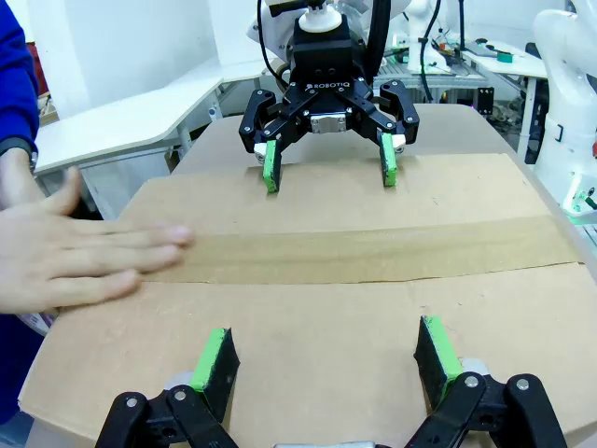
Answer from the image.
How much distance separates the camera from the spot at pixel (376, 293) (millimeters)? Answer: About 167mm from the camera.
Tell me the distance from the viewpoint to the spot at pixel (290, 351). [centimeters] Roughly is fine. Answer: I'd say 15cm.
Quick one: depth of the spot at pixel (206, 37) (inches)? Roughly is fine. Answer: Somewhere near 96in.
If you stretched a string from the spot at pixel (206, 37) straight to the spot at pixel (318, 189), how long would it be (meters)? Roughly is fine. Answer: That's roughly 2.79m.
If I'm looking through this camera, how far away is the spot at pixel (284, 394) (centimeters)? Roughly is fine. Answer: 13cm.
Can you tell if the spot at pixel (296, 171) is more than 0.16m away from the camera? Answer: yes
